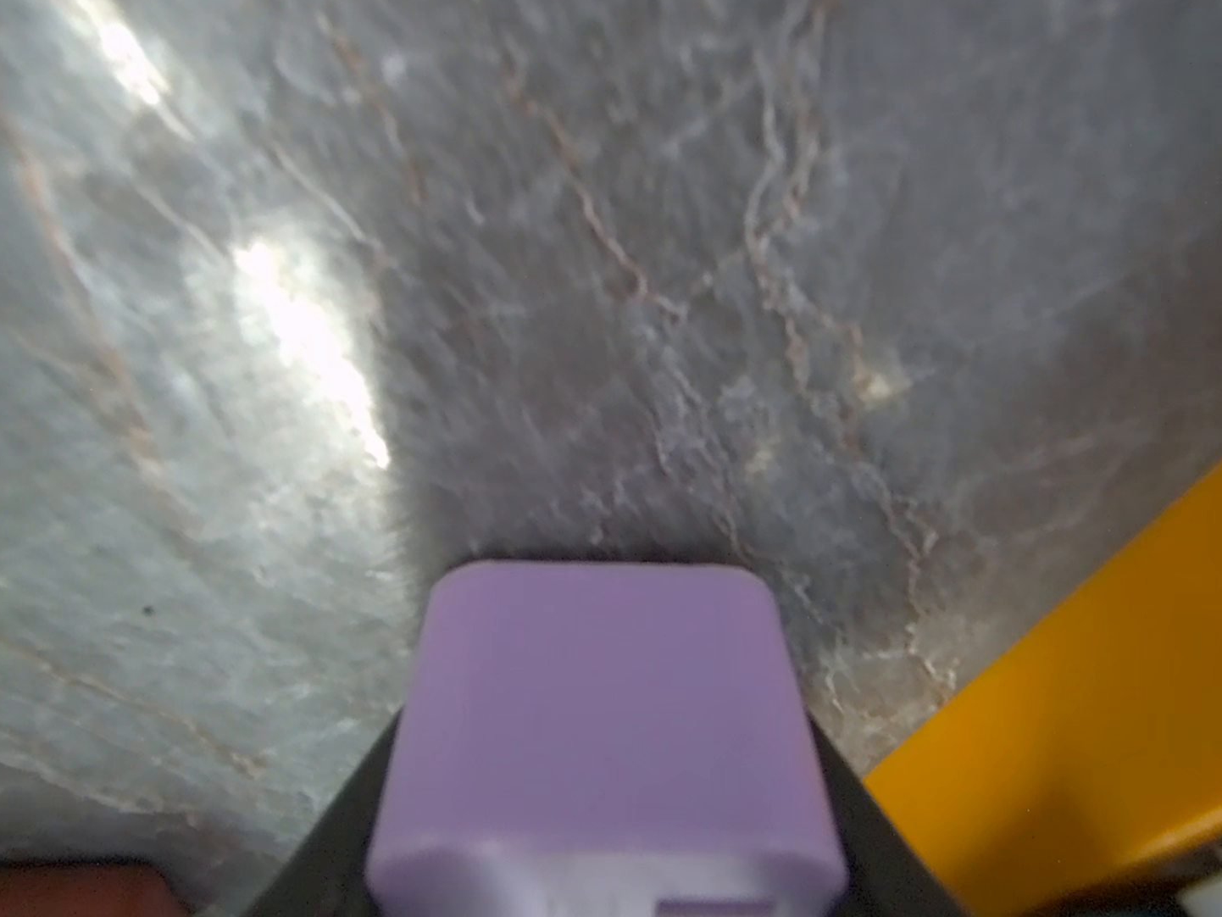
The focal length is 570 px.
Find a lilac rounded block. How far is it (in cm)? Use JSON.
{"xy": [631, 678], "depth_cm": 7.0}
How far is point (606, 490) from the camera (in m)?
0.075
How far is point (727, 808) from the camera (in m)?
0.061
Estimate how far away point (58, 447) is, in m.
0.064
